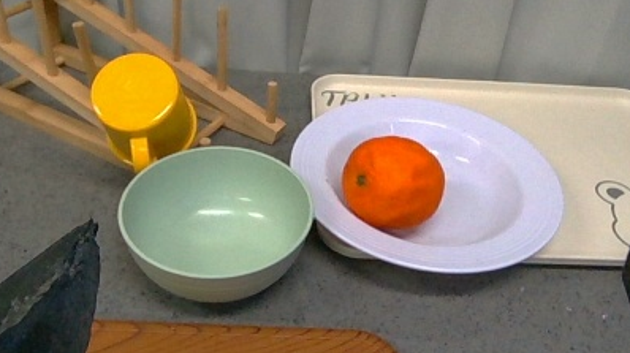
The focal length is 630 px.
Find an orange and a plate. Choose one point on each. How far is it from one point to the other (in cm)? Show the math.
Orange: pixel (391, 176), depth ≈ 48.2 cm
Plate: pixel (497, 216), depth ≈ 54.3 cm
Gap across the image ≈ 10.8 cm
Depth gap = 54.3 - 48.2 = 6.1 cm
Distance = sqrt(gap across the image^2 + depth gap^2) = sqrt(10.8^2 + 6.1^2) = 12.4 cm
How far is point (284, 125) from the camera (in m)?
0.62
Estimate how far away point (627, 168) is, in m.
0.62
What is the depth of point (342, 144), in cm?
57.1
